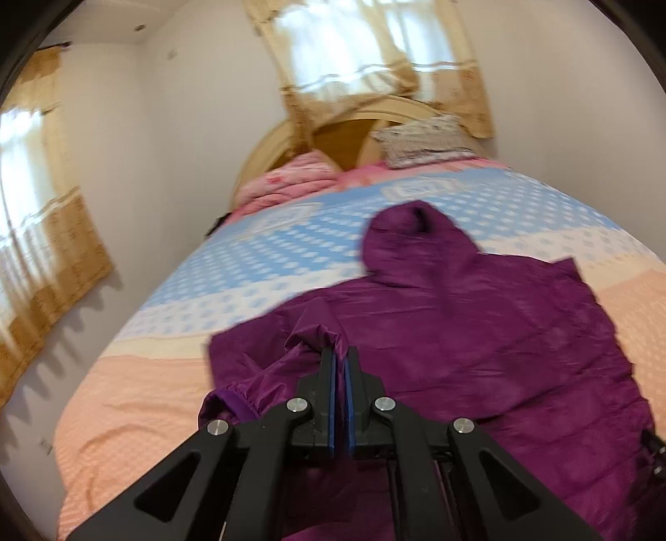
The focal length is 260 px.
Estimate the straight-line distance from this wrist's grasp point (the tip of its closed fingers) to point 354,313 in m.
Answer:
0.203

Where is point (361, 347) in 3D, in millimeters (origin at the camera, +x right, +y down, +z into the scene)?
(30, 69, 281)

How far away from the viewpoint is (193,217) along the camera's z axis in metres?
1.800

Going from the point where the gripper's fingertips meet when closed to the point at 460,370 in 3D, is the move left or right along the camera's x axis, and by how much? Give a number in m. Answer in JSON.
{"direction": "right", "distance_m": 0.119}

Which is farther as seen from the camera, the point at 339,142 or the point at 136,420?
the point at 339,142

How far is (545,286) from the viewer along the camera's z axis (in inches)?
9.95

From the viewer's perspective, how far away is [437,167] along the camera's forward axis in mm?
1063

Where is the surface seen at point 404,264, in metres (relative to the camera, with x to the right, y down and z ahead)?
(0.107, -0.034, 0.385)

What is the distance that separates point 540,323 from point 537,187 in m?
0.674

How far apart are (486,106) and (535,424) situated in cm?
177.4

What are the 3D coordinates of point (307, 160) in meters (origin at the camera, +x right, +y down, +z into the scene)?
(-0.159, -0.730, 1.361)

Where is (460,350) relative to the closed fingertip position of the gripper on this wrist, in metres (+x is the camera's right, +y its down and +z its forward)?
(0.128, 0.031, 0.104)

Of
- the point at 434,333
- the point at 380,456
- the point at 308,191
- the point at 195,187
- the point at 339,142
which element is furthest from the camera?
the point at 195,187

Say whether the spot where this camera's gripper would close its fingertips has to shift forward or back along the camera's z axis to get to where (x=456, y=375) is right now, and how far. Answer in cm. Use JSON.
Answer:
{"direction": "forward", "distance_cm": 8.0}

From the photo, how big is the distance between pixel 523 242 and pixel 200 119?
197.8 cm

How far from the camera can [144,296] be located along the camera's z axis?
4.310ft

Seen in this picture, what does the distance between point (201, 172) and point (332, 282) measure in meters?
1.725

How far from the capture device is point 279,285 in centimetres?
49.0

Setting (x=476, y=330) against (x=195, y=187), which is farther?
(x=195, y=187)

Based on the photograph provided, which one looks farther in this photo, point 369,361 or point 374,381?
point 369,361

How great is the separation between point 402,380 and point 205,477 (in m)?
0.211

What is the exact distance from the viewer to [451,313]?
285 millimetres

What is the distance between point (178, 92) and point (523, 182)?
7.194 ft

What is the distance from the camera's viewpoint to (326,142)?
1404mm

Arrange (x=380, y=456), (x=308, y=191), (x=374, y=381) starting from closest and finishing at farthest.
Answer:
(x=380, y=456) < (x=374, y=381) < (x=308, y=191)

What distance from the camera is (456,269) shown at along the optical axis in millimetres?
341

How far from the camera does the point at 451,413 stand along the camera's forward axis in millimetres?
178
